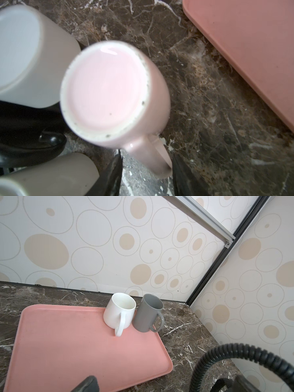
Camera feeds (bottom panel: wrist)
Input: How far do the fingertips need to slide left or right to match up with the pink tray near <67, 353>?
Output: Approximately 23.3 cm to the left.
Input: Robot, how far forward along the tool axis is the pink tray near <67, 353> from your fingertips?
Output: Estimated 18.6 cm.
